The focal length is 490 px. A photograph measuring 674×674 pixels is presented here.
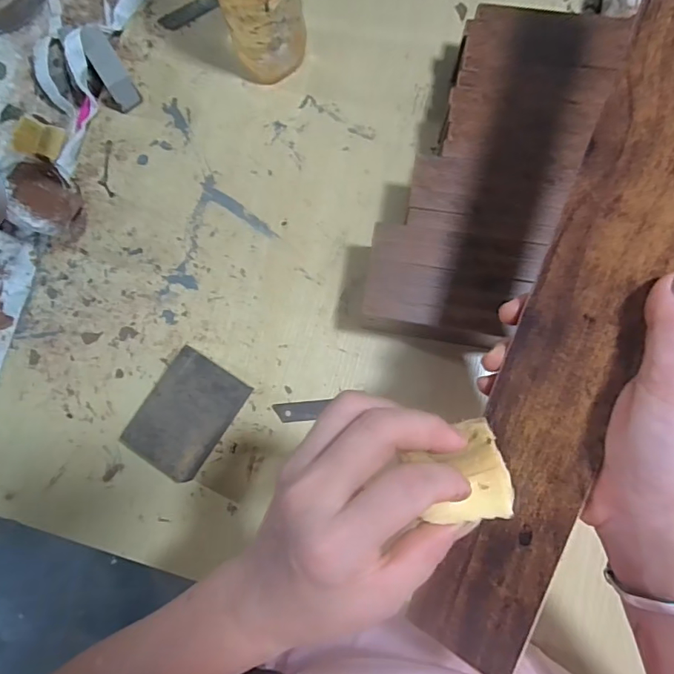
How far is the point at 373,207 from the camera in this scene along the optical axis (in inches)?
18.36

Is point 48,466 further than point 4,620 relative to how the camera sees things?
No

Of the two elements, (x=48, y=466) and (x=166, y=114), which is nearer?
(x=48, y=466)

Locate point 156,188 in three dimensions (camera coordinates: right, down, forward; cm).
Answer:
(-17.8, -14.5, 47.9)

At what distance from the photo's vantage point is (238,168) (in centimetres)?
47.9

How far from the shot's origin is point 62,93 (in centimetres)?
50.3

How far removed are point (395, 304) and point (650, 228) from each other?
180 mm

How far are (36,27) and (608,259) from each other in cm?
61.9

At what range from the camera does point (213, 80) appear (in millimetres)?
494

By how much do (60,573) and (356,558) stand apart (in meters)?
1.455

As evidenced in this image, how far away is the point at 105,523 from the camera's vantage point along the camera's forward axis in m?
0.425

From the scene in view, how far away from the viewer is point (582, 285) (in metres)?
0.254

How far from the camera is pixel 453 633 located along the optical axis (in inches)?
10.08

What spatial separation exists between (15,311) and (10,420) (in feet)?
0.350

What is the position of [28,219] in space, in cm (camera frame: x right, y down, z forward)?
(-30.2, -11.4, 47.1)

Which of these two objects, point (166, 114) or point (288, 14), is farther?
point (166, 114)

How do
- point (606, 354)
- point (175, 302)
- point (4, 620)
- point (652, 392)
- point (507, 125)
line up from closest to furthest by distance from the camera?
1. point (652, 392)
2. point (606, 354)
3. point (507, 125)
4. point (175, 302)
5. point (4, 620)

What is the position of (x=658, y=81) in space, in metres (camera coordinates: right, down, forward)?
(0.160, -0.127, 0.253)

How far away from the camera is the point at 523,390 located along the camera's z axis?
0.261 metres

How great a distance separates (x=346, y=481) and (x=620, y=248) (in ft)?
0.585

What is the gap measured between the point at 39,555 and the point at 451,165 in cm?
148.4

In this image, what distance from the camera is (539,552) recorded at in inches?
9.55

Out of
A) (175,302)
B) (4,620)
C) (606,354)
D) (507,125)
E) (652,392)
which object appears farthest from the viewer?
(4,620)
